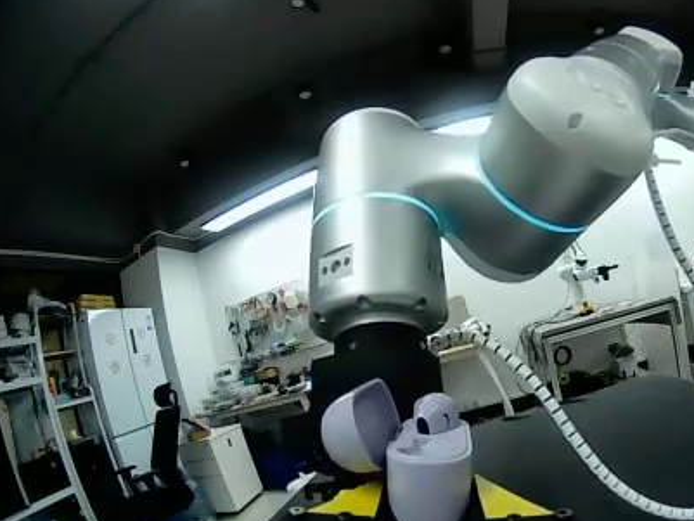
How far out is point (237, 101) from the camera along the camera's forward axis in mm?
2999

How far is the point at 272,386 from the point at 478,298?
1.997 m

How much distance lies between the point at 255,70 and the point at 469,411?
3.398 metres

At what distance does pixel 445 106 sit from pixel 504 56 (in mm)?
687

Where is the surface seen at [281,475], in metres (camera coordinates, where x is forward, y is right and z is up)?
(2.508, -0.604, -1.631)

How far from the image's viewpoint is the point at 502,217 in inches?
8.64

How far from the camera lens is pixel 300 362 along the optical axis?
3.345 meters

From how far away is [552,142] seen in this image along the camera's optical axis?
6.52 inches

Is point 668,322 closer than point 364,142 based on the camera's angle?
No

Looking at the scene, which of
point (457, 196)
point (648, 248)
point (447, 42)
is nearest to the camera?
point (457, 196)

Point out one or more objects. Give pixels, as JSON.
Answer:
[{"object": "case", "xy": [428, 490]}]

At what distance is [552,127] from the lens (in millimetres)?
163

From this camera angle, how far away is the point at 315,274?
241 millimetres

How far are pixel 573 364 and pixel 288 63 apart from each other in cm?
344.0

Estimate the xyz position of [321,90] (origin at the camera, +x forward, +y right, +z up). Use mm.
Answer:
(3115, -312, 1563)

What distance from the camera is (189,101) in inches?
111.15

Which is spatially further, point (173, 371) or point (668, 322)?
point (173, 371)

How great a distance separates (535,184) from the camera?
0.620ft
